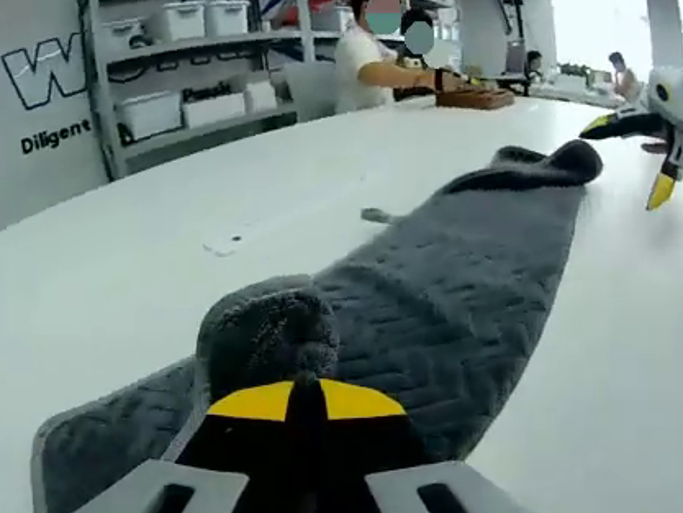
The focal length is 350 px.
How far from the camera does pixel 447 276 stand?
0.26 meters

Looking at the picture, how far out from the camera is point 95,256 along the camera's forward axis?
0.37 meters

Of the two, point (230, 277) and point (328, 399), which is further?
point (230, 277)

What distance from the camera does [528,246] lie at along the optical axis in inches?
11.46

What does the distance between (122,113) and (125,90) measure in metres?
0.38

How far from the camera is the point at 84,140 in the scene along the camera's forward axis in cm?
179.1

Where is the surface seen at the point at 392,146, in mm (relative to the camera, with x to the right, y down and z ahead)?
(110, -228, 699)

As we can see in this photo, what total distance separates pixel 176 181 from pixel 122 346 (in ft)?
1.67

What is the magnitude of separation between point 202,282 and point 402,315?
18.5 centimetres

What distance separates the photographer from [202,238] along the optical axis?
0.39 metres

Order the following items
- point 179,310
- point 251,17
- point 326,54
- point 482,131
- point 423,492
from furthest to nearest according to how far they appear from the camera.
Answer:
point 326,54 > point 251,17 > point 482,131 > point 179,310 > point 423,492

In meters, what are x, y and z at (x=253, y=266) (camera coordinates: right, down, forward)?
(-0.083, 0.010, 0.322)

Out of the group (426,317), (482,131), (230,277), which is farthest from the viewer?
(482,131)

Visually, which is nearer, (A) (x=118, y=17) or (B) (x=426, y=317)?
(B) (x=426, y=317)

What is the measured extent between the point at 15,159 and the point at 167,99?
1.16m

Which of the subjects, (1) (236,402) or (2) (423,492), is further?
(1) (236,402)

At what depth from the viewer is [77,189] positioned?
6.093ft

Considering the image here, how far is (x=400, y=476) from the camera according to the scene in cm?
6.6

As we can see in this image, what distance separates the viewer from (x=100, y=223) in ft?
1.57

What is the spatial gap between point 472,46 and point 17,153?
637.4 cm

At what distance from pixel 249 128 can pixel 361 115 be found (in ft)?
6.06

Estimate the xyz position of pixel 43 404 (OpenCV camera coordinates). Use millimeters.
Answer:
(-209, 115, 164)

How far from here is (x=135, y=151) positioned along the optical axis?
1.68 metres
